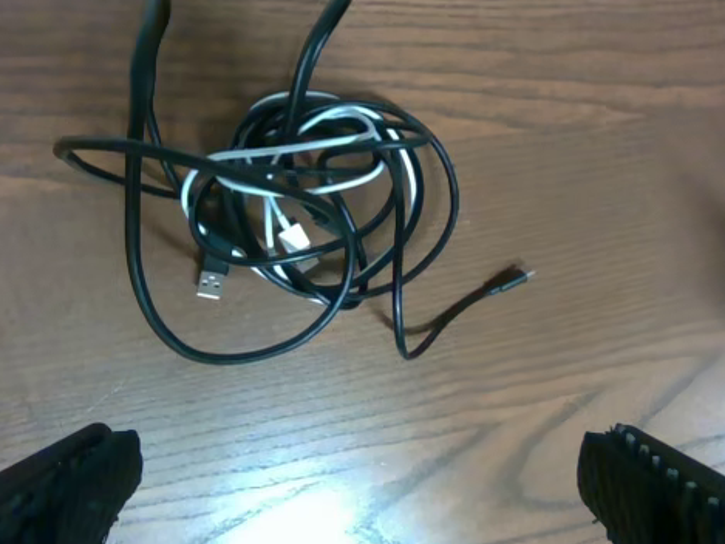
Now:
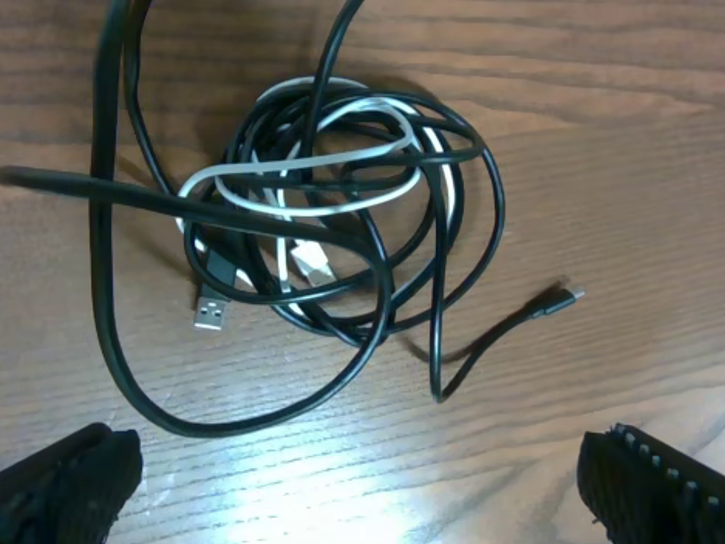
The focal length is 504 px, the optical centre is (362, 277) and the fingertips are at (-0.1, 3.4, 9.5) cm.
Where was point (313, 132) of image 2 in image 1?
[294, 134]
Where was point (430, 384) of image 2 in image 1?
[396, 343]
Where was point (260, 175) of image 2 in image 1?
[250, 163]
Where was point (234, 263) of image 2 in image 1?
[231, 242]
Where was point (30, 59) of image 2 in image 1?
[64, 79]
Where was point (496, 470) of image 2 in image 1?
[464, 431]
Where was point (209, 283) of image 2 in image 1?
[209, 252]
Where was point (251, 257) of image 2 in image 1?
[245, 234]
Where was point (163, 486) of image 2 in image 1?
[167, 435]
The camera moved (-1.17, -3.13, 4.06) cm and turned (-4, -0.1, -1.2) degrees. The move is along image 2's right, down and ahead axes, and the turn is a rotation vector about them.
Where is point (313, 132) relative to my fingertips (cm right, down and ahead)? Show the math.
Match in image 1: (294, 134)
Lens distortion: small
Without the rotation = (294, 134) rotated by (4, 0.1, 1.2) degrees = (297, 94)
Parallax in y = 94 − 132 = -38 px
Pixels from centre = 94 − 277 = -183 px
Depth = (focal length × move down − pixels from centre × move ahead) ÷ parallax = (504 × (-3.13) − (-183) × 4.06) ÷ (-38) = (-1577.52 − (-742.98)) ÷ (-38) = -834.54 ÷ (-38) = 22.0 cm
Right of the camera = (x − centre x) × depth ÷ focal length = (313 − 362) × 22.0 ÷ 504 = -2.1 cm
Down from the camera = (y − centre y) × depth ÷ focal length = (132 − 277) × 22.0 ÷ 504 = -6.3 cm
Offset = (right, down, depth) − fingertips = (-2.1, -6.3, 22.0) − (-0.1, 3.4, 9.5) = (-2.0, -9.7, 12.5) cm
Would the fingertips close on that exact spot? no
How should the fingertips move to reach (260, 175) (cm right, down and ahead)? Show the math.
Match in image 1: (250, 163)
Lens distortion: small
Without the rotation = (250, 163) rotated by (4, 0.1, 1.2) degrees = (252, 123)
Parallax in y = 123 − 175 = -52 px
Pixels from centre = 123 − 277 = -154 px
Depth = (focal length × move down − pixels from centre × move ahead) ÷ parallax = (504 × (-3.13) − (-154) × 4.06) ÷ (-52) = (-1577.52 − (-625.24)) ÷ (-52) = -952.28 ÷ (-52) = 18.3 cm
Right of the camera = (x − centre x) × depth ÷ focal length = (260 − 362) × 18.3 ÷ 504 = -3.7 cm
Down from the camera = (y − centre y) × depth ÷ focal length = (175 − 277) × 18.3 ÷ 504 = -3.7 cm
Offset = (right, down, depth) − fingertips = (-3.7, -3.7, 18.3) − (-0.1, 3.4, 9.5) = (-3.6, -7.1, 8.8) cm
Would the fingertips close on that exact spot? no
